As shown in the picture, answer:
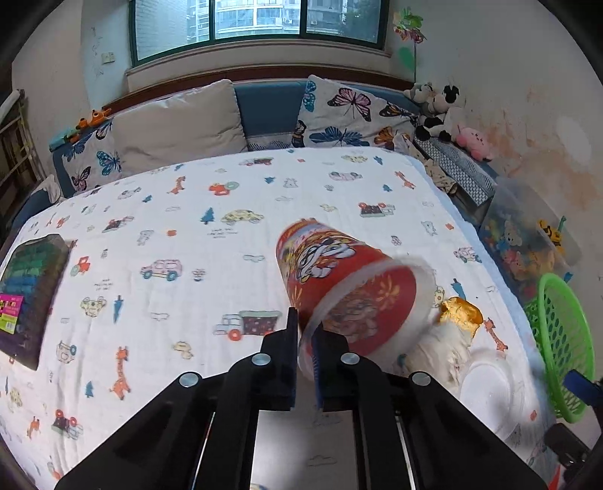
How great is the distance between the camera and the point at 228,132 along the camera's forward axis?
84.8cm

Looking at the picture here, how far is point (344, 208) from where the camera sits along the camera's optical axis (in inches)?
11.48

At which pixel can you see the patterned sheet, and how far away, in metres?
(169, 233), 0.253 metres

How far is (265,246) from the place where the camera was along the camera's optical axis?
0.244 m

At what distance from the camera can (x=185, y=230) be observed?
25.6 centimetres

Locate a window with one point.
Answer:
(259, 22)

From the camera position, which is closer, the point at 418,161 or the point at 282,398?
the point at 282,398

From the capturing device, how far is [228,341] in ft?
0.577

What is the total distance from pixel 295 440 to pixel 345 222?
9.19 inches

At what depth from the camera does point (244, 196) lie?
0.987 feet

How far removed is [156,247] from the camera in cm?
23.8

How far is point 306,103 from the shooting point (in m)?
0.875

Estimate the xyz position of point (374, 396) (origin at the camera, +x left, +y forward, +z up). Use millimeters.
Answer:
(-22, 58, -42)

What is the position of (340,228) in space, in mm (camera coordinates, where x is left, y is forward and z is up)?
(-46, 265, 33)

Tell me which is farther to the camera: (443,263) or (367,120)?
(367,120)

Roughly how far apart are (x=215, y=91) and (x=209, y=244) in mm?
878

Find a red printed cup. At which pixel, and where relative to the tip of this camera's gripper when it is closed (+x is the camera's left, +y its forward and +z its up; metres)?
(346,287), offset (-0.021, -0.027, 0.021)

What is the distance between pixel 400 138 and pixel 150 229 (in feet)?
3.436

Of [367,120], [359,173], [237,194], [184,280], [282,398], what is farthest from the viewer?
[367,120]

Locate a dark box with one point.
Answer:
(30, 293)
